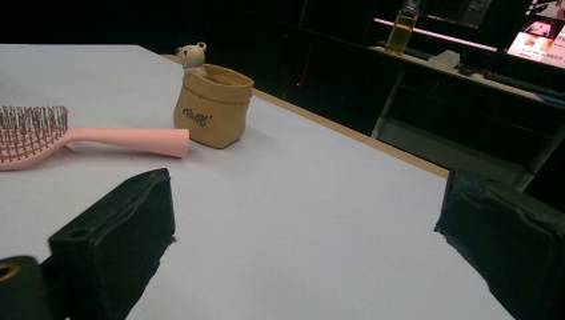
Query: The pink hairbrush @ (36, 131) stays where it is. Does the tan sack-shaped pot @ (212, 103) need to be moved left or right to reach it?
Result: left
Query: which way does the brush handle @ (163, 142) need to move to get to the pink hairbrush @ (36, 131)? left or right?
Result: left
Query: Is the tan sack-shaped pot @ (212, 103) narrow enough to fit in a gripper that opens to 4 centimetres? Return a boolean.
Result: false
